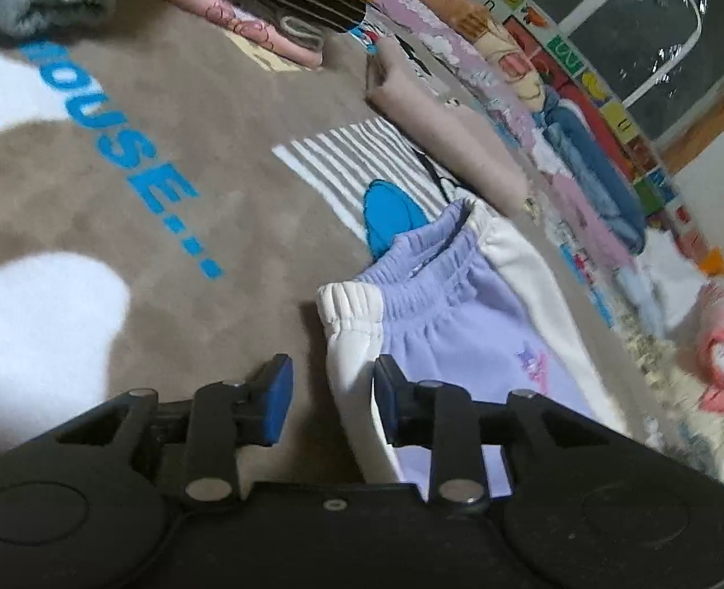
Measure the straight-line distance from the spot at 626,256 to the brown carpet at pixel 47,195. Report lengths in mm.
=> 1424 millimeters.
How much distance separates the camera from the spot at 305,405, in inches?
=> 6.4 inches.
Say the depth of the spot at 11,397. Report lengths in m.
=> 0.089 meters.
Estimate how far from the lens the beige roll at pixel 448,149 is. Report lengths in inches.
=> 18.0 inches.
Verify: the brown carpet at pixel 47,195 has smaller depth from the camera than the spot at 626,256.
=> Yes.
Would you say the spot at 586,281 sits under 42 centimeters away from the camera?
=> No.
